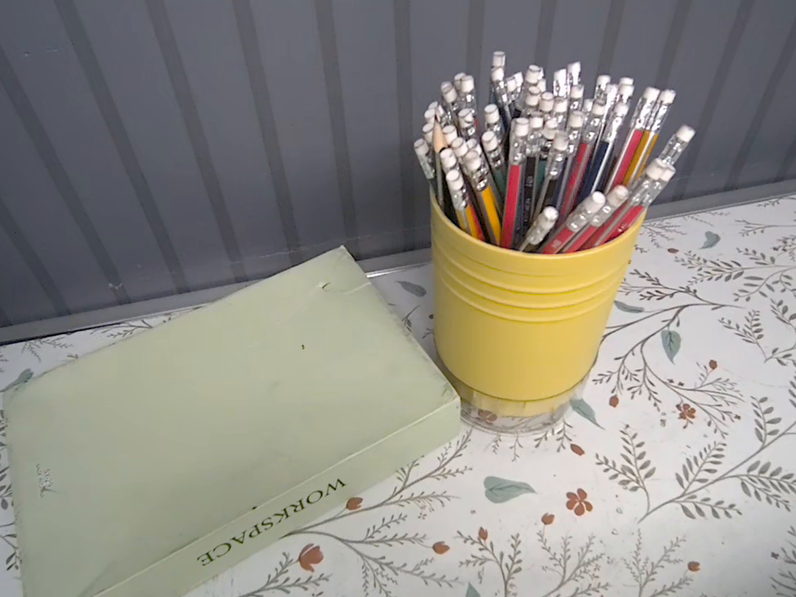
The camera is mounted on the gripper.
the pale green book seen at 217,429 physical width (centimetres) ... 17.6
the yellow pencil cup seen at 522,310 distance from the pale green book seen at 217,429 (centimetres) ... 20.4
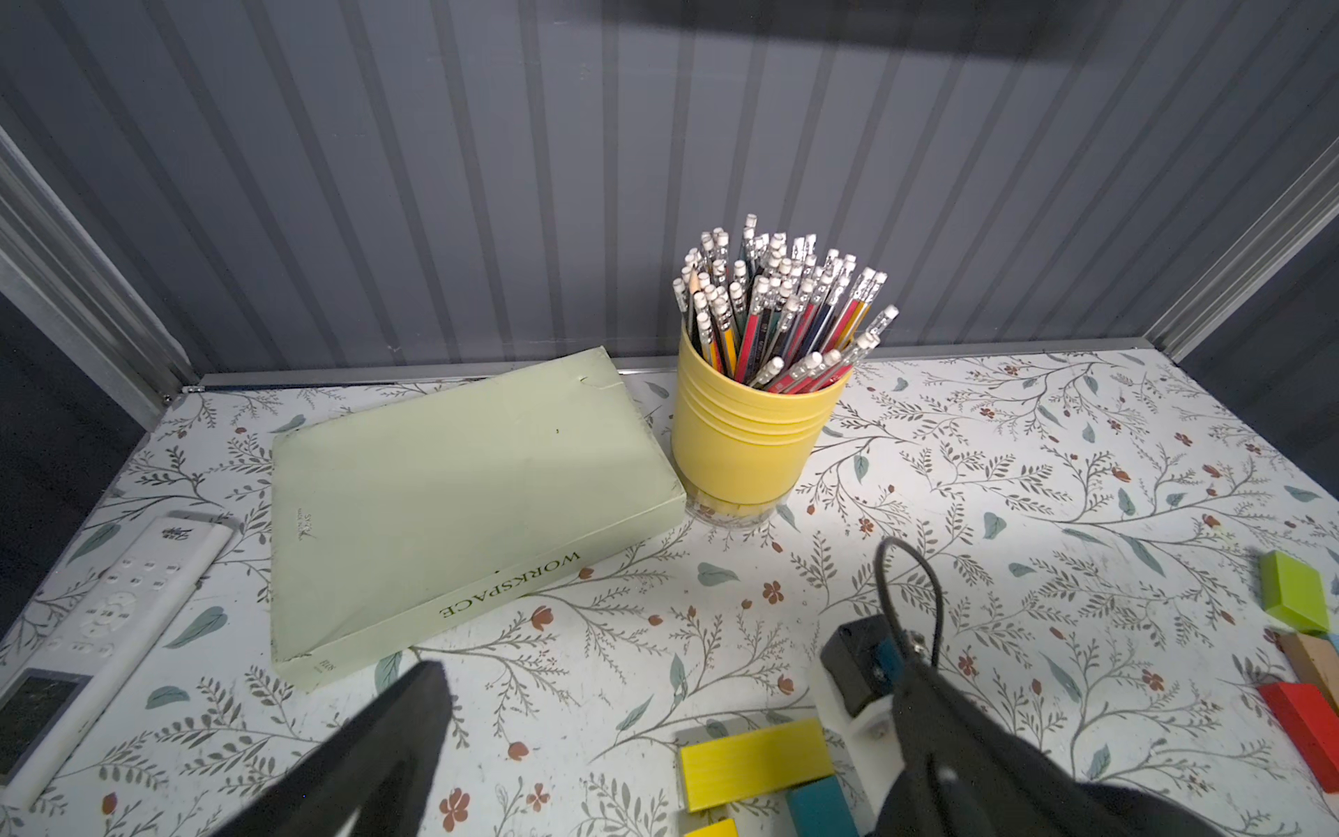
the pale green book seen at 448,498 distance from the yellow pencil cup seen at 746,434 (centimetres) ... 21.8
